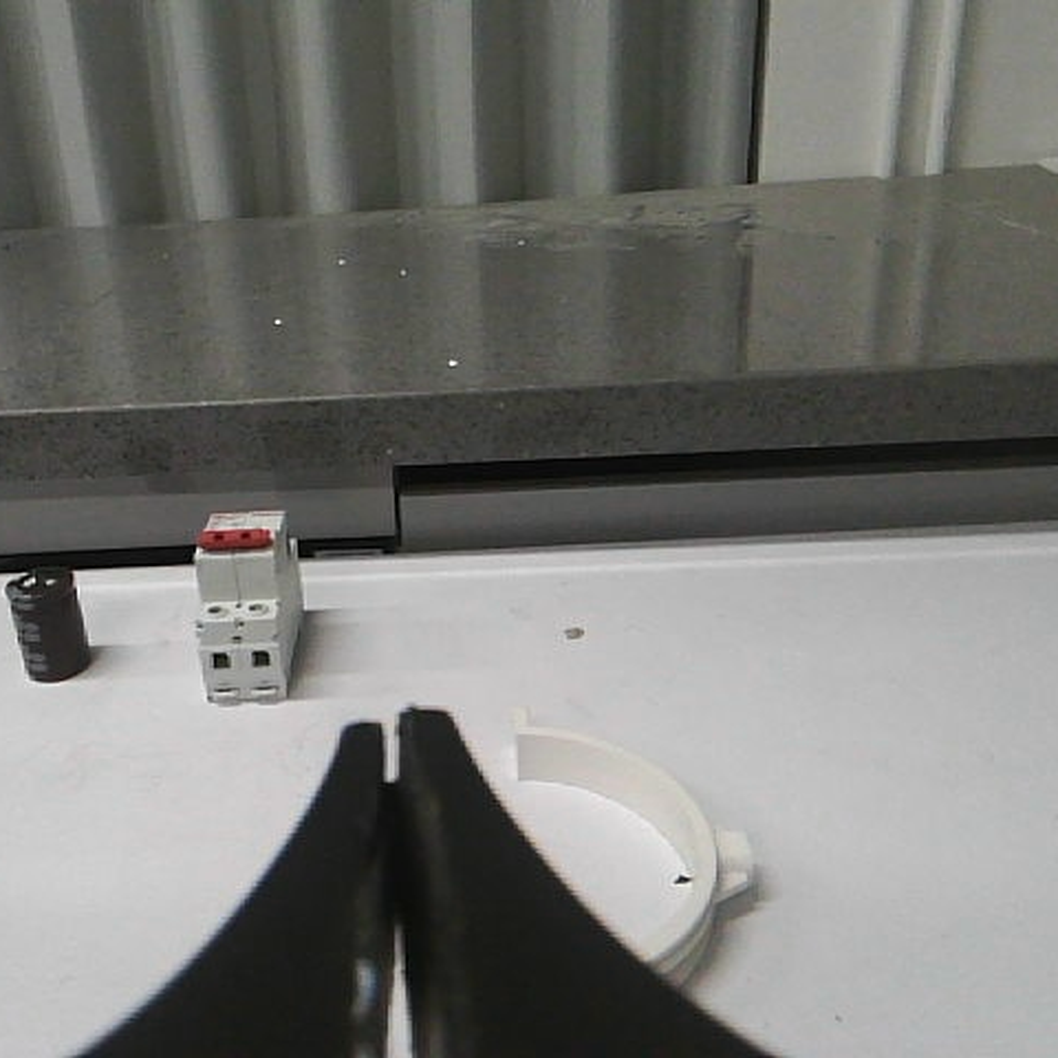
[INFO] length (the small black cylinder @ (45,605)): 5.2 centimetres
